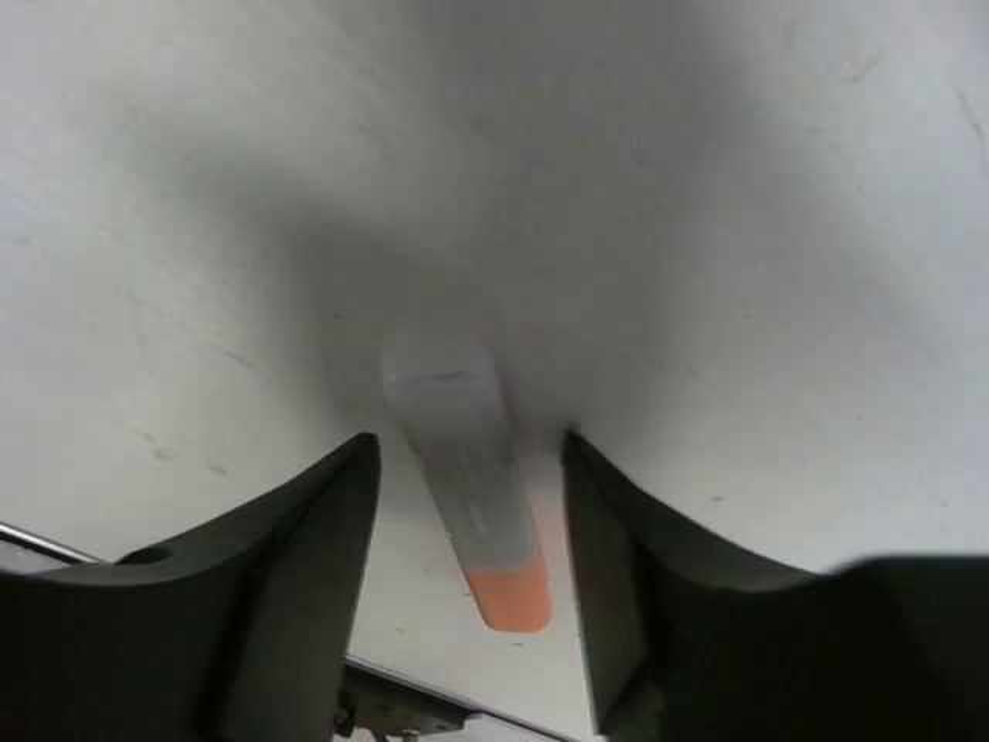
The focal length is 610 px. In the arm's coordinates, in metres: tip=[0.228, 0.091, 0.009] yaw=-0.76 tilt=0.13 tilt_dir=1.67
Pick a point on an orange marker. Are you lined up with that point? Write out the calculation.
Orange marker: at (469, 487)
Going straight down, the gripper lands at: (469, 447)
Offset right in the picture ≈ 0.001 m
Offset up in the picture ≈ -0.003 m
Picture right, in the arm's axes = (cos(yaw), sin(yaw)) = (cos(-0.76), sin(-0.76)) = (0.725, -0.689)
Picture up, in the arm's axes = (-sin(yaw), cos(yaw)) = (0.689, 0.725)
Move = offset right · picture right + offset up · picture up = 0.001 · (0.725, -0.689) + (-0.003) · (0.689, 0.725) = (-0.001, -0.003) m
New position = tip + move = (0.228, 0.091) + (-0.001, -0.003) = (0.227, 0.088) m
Distance to move = √((-0.001)² + (-0.003)²) = 0.003 m
Lined up (within 0.02 m)? 0.003 < 0.02, so yes
